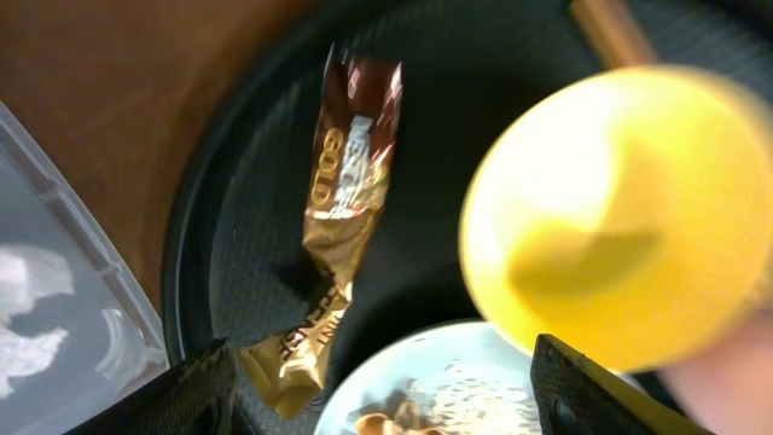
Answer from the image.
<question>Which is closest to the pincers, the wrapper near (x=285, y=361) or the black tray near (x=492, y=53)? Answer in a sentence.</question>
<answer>The wrapper is nearest.</answer>
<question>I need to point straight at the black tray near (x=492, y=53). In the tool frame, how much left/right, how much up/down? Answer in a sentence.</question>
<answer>Move 4.8 cm right and 6.1 cm up.</answer>
